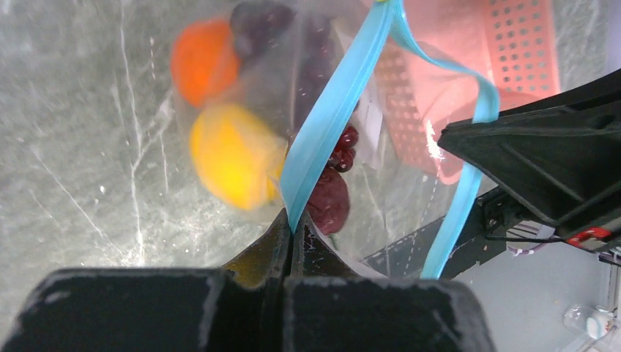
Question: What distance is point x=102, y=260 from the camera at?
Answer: Close to 0.309 m.

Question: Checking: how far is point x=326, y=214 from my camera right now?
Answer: Roughly 0.240 m from the viewpoint.

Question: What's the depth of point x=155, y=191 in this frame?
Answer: 0.314 m.

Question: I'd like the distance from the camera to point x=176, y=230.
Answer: Estimated at 0.330 m.

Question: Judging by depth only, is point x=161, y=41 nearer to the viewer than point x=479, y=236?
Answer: Yes

